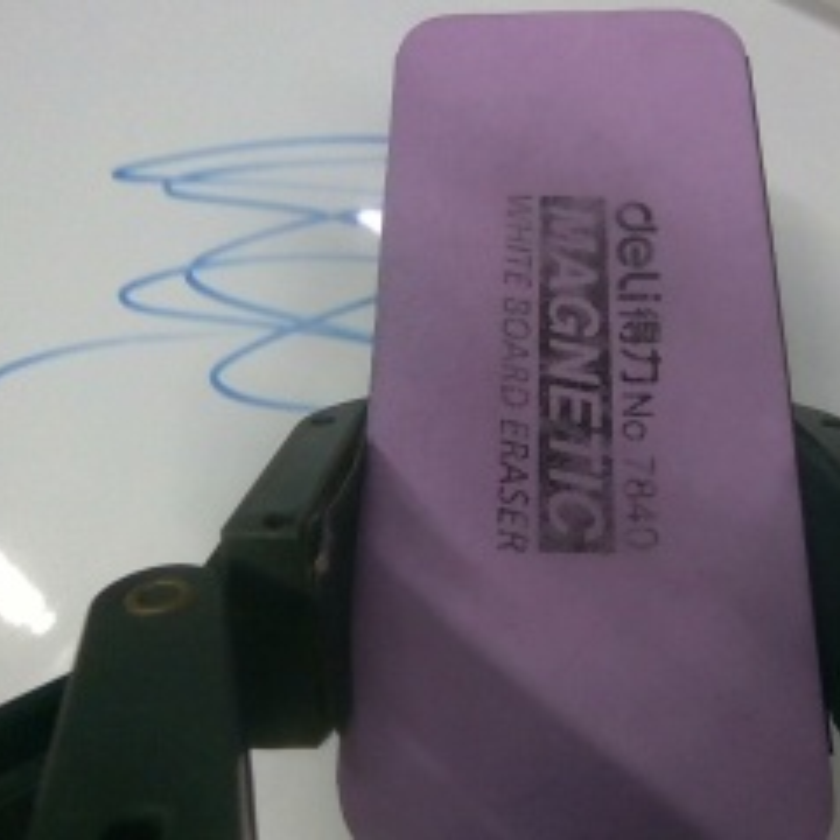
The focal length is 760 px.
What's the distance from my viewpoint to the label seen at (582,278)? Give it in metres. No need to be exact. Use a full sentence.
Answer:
The label seen at (582,278) appears at a camera distance of 0.09 m.
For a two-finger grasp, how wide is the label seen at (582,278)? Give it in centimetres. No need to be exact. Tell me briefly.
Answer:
The label seen at (582,278) is approximately 2 cm in width.
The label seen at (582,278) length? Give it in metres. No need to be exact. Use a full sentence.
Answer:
The estimate for the length of the label seen at (582,278) is 0.04 m.
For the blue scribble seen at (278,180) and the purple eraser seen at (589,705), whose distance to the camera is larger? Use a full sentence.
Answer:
As for the blue scribble seen at (278,180) and the purple eraser seen at (589,705), the farther away is the blue scribble.
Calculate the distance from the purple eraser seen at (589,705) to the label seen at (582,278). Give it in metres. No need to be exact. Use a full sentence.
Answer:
The purple eraser seen at (589,705) and the label seen at (582,278) are 0.05 m apart.
